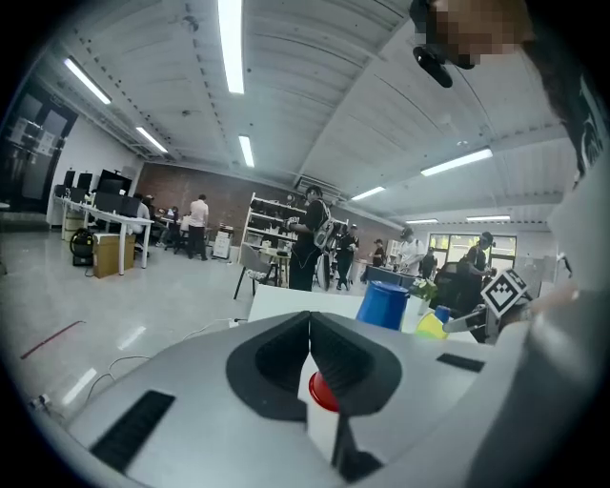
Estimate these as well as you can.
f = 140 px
which of the spot at (383,207) and the spot at (314,225) does the camera see from farther away

The more distant is the spot at (383,207).

which of the spot at (437,229) and the spot at (176,243) does the camera see from farther away

The more distant is the spot at (437,229).

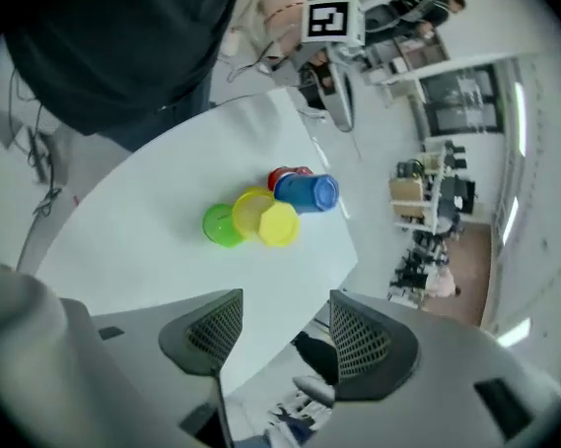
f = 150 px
which of the spot at (414,143) and the spot at (153,154) does the camera see from farther away

The more distant is the spot at (414,143).

which of the spot at (363,253) and the spot at (327,233) does the camera see from farther away

The more distant is the spot at (363,253).

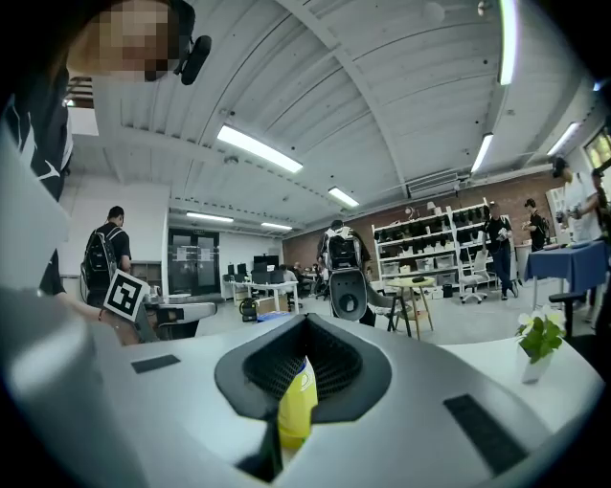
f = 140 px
which of the spot at (272,272) and the spot at (313,195) does the camera see from farther away

The more distant is the spot at (313,195).

which of the spot at (416,232) and the spot at (393,222) does the camera see from farther away

The more distant is the spot at (393,222).

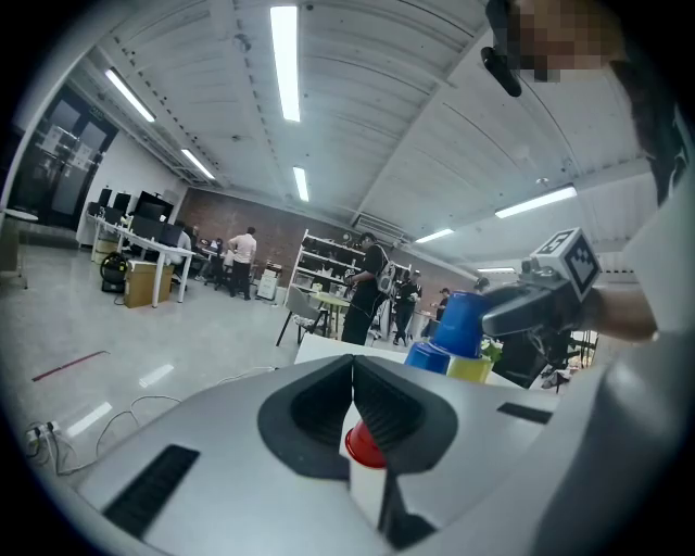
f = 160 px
which of the spot at (403,150) and the spot at (403,346) does the camera see from farther away

The more distant is the spot at (403,346).

which of the spot at (391,247) and the spot at (298,342) does the camera see from farther away

The more distant is the spot at (391,247).

